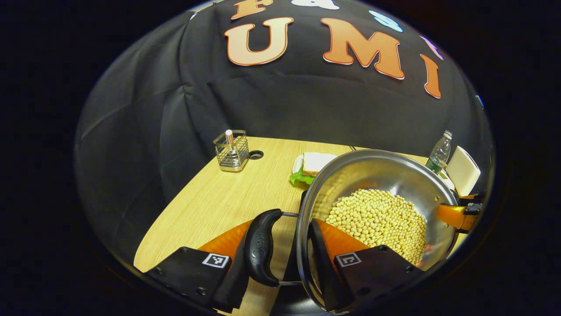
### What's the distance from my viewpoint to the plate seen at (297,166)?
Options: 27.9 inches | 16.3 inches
16.3 inches

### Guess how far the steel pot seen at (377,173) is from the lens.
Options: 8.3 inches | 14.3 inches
8.3 inches

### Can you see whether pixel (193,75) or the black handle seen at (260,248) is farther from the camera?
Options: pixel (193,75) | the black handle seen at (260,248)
pixel (193,75)

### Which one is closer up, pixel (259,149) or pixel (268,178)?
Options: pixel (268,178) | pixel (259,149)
pixel (268,178)

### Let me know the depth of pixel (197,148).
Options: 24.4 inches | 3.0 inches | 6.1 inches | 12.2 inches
24.4 inches

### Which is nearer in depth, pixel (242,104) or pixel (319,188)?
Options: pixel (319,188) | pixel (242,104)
pixel (319,188)

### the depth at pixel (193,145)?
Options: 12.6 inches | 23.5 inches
23.5 inches

